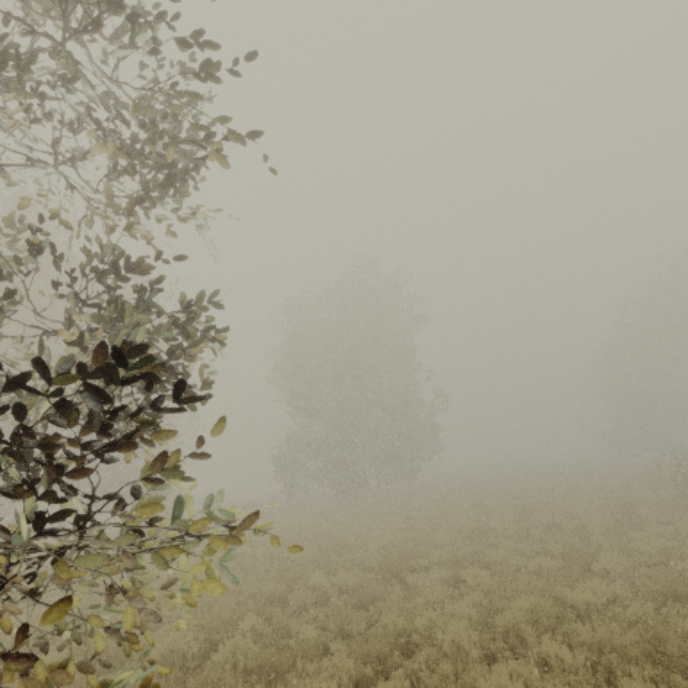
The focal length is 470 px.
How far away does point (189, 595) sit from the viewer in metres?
3.83

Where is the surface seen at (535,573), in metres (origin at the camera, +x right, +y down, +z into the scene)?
(4.16, 4.99, 10.01)

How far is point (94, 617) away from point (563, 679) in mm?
5889

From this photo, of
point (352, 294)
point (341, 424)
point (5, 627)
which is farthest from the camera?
point (352, 294)

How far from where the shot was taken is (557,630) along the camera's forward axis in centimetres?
687

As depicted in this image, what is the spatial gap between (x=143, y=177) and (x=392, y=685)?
6941 millimetres

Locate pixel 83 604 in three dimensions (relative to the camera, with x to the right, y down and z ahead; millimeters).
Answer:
(-5550, 5575, 9972)

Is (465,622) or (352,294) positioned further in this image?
(352,294)

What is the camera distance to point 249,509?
2845 cm

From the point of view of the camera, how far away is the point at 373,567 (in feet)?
40.2

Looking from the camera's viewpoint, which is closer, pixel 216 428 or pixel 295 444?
pixel 216 428

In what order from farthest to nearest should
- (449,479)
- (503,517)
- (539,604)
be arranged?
(449,479) → (503,517) → (539,604)

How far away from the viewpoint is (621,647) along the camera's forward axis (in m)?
5.86

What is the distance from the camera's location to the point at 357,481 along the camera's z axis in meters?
28.8

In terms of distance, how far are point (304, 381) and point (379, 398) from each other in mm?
5489

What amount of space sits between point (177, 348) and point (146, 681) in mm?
3022

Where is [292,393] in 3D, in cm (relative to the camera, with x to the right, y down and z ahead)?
(-320, 318, 2948)

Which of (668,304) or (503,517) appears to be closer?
(503,517)

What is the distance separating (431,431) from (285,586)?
27.0 metres
